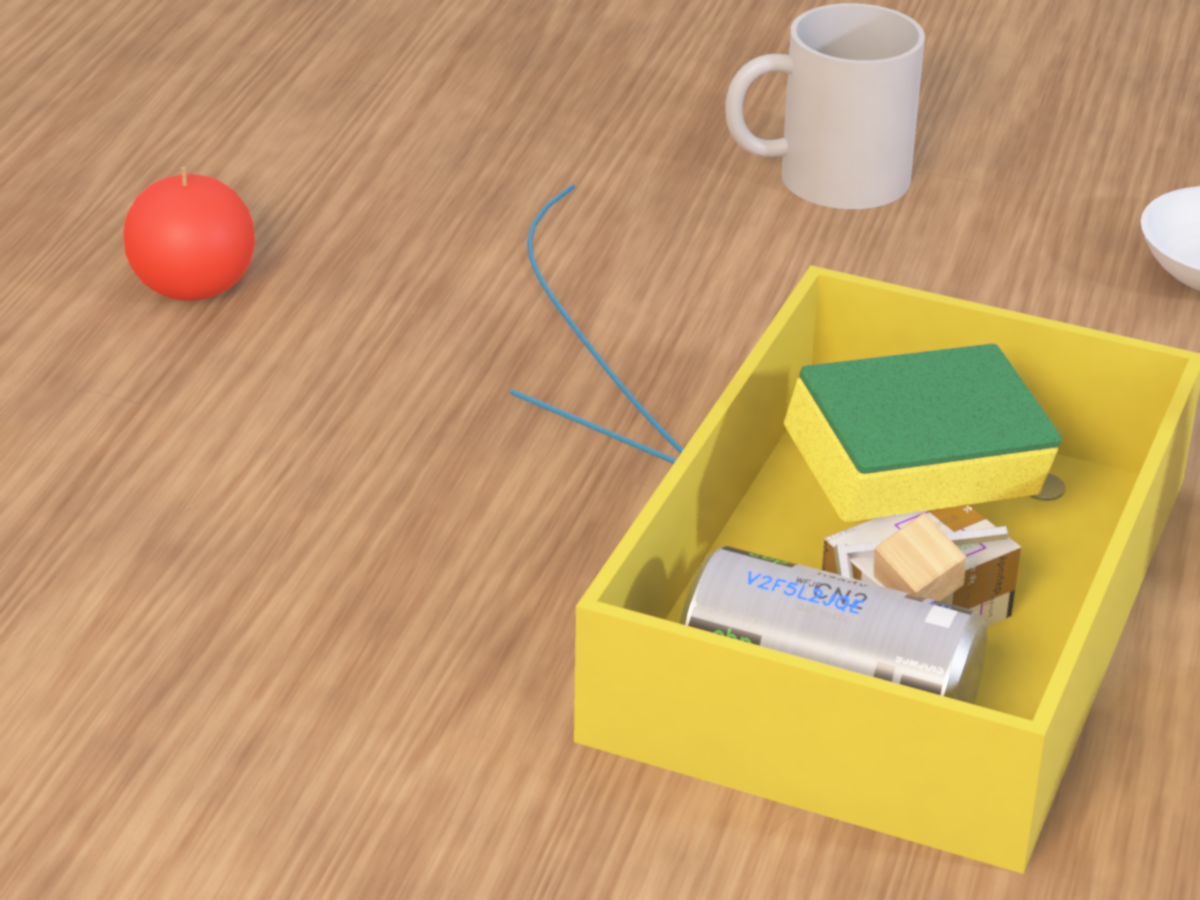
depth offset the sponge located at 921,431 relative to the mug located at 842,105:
-1.0 ft.
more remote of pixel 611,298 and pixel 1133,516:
Pixel 611,298.
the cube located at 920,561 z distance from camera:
3.7 ft.
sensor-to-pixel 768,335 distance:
4.2 ft.
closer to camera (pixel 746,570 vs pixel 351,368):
Pixel 746,570.
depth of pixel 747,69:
4.9 ft.
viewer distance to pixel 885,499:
3.9 ft.
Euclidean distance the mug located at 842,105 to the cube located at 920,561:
1.4 ft.
